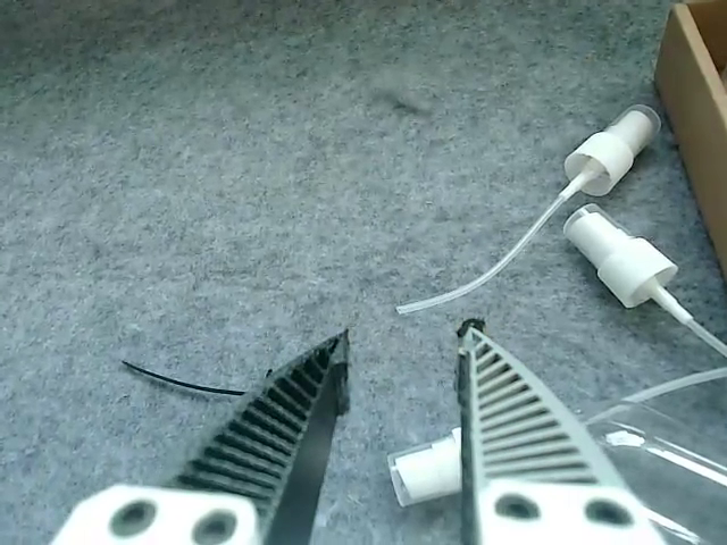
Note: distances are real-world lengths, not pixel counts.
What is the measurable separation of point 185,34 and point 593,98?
26.8 centimetres

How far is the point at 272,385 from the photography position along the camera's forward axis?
114mm

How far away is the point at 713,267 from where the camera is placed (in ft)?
0.670

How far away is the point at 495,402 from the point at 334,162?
193 millimetres

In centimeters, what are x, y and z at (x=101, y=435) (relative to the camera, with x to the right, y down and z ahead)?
(-11.5, 7.2, 22.6)

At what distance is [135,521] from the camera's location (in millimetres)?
75

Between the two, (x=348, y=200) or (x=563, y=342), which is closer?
(x=563, y=342)

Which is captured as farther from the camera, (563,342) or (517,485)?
(563,342)

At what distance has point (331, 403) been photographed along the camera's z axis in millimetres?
123

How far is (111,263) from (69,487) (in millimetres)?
110

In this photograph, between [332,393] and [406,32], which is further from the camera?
[406,32]

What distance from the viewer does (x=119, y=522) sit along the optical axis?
2.91 inches

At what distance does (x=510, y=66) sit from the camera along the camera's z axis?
279 millimetres

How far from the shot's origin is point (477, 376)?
11.4 centimetres

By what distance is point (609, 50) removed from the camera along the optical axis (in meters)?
0.269

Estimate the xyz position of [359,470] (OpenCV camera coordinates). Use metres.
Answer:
(-0.001, 0.076, 0.196)

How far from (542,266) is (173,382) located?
169 mm

